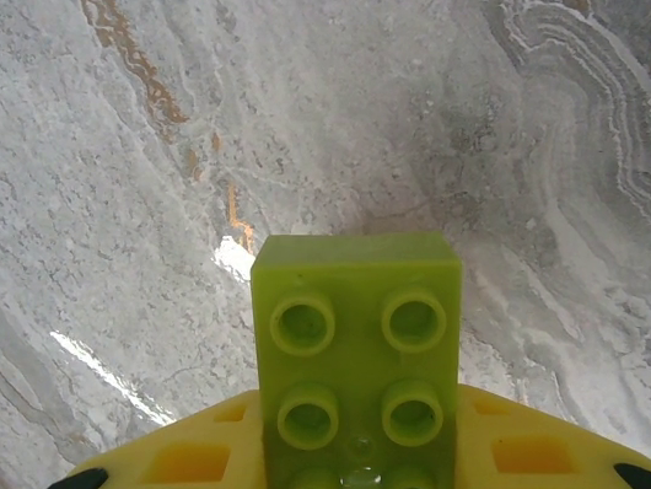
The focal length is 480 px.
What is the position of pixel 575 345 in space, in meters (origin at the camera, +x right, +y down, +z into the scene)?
(0.068, 0.028, 0.128)

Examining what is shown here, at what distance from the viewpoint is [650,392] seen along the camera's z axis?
12.6cm

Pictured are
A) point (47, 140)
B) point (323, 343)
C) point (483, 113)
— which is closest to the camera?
point (323, 343)

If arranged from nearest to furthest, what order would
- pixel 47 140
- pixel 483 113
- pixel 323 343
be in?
1. pixel 323 343
2. pixel 483 113
3. pixel 47 140

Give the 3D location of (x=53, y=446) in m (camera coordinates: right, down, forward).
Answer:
(-0.096, 0.072, 0.176)

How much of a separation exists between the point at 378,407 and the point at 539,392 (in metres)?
0.077

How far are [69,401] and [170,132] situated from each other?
0.101m

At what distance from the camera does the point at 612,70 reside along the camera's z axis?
0.110 meters

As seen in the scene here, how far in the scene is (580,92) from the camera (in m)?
0.112

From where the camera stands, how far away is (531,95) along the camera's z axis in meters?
0.115

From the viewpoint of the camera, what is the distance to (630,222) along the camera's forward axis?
11.7 centimetres

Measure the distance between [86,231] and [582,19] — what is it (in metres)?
0.150

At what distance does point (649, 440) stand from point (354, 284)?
0.114m

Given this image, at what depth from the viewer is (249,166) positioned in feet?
0.444

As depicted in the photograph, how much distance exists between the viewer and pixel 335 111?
126mm

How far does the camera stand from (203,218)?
0.142 meters

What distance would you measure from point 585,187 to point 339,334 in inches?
3.20

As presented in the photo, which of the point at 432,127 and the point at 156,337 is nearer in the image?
the point at 432,127

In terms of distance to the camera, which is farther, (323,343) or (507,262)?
(507,262)

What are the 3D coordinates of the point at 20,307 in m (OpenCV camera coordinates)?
(-0.101, 0.021, 0.165)

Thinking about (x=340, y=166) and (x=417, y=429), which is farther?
(x=340, y=166)

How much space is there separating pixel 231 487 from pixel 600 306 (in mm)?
105

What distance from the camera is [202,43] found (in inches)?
5.11
